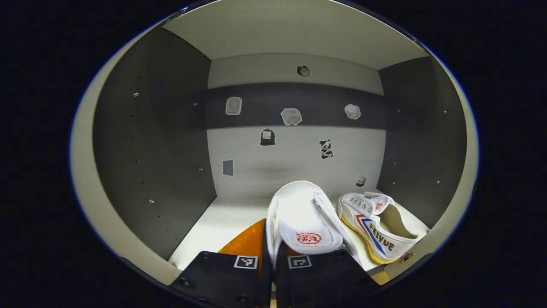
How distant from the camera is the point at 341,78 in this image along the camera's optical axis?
25.6cm

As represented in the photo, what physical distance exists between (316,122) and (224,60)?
28.2 cm

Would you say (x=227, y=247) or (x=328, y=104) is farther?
(x=328, y=104)

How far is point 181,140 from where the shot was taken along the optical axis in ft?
0.68

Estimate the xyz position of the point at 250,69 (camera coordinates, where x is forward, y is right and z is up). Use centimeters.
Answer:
(24.8, -5.1, 22.3)

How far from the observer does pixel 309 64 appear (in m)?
0.24

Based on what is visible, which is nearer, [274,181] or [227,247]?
[227,247]

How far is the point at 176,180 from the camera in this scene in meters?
0.19

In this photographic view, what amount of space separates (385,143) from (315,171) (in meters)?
0.25

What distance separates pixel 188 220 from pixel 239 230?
10.4 centimetres

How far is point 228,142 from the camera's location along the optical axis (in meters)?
0.31

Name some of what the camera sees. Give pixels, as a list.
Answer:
- white shoe [304,216]

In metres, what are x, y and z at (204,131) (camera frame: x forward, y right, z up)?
(0.292, -0.161, 0.066)

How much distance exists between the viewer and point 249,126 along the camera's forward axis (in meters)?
0.30

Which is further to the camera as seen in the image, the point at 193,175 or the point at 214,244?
the point at 193,175

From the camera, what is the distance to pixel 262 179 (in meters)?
0.34

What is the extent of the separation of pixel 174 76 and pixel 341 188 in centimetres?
49.8

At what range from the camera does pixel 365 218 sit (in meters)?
0.16
